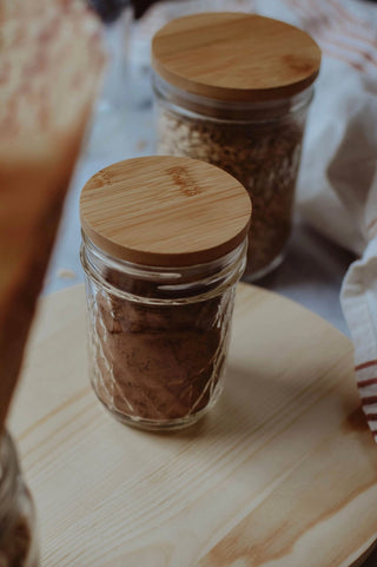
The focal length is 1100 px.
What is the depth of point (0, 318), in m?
0.31
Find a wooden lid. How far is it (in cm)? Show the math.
Position in the image: (165, 211)
Opposite edges: (80, 208), (250, 215)
Size in the image = √((250 − 80)² + (215 − 208)²) = 170 px
Physical size ≈ 7.3 cm
Distance = focal length × physical size ÷ size in the image = 1100 × 7.3 ÷ 170 = 47.2 cm
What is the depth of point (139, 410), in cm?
52.1
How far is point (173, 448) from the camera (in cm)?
53.1
